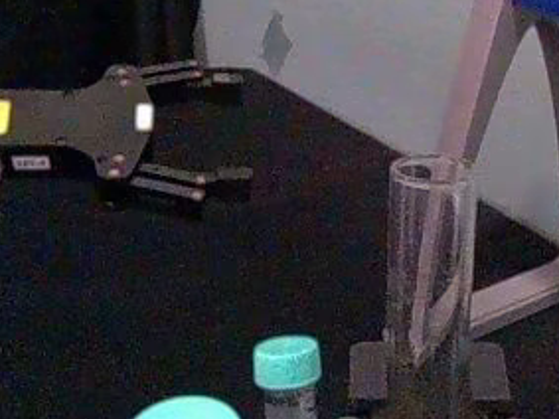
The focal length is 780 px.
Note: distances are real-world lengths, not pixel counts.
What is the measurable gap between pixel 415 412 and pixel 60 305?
402mm

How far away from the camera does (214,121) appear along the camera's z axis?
2.570 ft

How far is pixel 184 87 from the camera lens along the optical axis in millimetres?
461

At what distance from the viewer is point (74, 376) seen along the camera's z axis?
450 mm

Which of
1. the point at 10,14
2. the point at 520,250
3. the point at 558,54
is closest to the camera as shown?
the point at 558,54

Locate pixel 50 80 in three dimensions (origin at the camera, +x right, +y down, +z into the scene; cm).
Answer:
(-28.8, -16.7, 102.5)

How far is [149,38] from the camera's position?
1.027m

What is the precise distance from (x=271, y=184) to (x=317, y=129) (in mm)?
125

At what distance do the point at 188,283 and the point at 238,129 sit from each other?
268mm

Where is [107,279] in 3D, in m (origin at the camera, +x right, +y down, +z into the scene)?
(-0.110, 0.044, 0.536)

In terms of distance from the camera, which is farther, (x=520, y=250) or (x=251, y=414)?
(x=520, y=250)

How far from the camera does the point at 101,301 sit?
0.515 metres

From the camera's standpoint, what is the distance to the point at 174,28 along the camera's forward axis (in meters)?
1.033

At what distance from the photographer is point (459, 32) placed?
1.948 ft

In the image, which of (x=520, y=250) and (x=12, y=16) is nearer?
(x=520, y=250)

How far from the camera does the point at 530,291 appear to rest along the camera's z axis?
47.7 cm

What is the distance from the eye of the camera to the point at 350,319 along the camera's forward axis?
0.484 meters

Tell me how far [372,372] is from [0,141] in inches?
12.11

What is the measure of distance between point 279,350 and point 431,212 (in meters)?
0.133

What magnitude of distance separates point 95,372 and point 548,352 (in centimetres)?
25.3

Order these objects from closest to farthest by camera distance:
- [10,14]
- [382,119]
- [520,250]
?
[520,250], [382,119], [10,14]

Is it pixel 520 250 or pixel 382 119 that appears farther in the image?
pixel 382 119

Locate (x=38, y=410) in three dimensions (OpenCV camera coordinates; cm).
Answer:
(-12.0, 10.0, 42.8)
